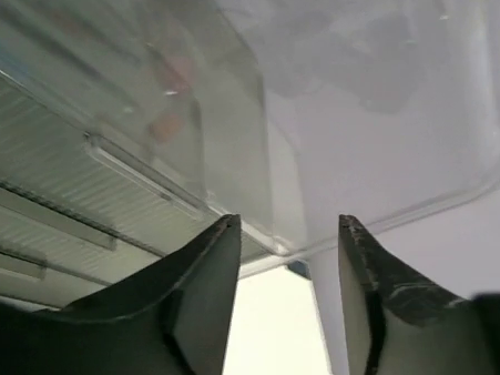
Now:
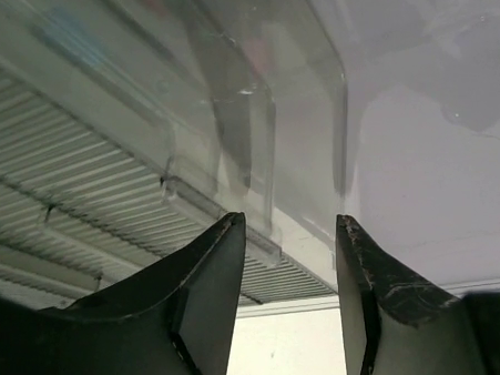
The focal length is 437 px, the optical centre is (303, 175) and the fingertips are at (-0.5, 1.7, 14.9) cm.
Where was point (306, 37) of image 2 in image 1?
[214, 33]
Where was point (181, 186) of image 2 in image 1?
[105, 143]
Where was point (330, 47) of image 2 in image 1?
[241, 42]
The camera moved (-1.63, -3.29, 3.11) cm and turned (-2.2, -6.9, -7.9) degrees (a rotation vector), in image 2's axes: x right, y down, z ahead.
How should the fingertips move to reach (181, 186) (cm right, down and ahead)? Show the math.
Same point in image 1: (105, 143)
Lens distortion: small
Corrected for the turn = (105, 143) rotated by (2.2, 6.9, 7.9) degrees = (172, 106)
Shift in y = 106 - 186 = -80 px
Pixels from centre = 106 - 175 = -69 px
Depth = (focal length * move down - pixels from centre * move ahead) / shift = (437 * (-3.29) - (-69) * 3.11) / (-80) = (-1437.73 - (-214.59)) / (-80) = -1223.14 / (-80) = 15.3 cm
Right of the camera = (x - centre x) * depth / focal length = (181 - 303) * 15.3 / 437 = -4.3 cm
Down from the camera = (y - centre y) * depth / focal length = (186 - 175) * 15.3 / 437 = 0.4 cm
Offset = (right, down, depth) - fingertips = (-4.3, 0.4, 15.3) - (-0.5, 1.7, 14.9) = (-3.8, -1.3, 0.4) cm
Is that point where the fingertips would close? maybe
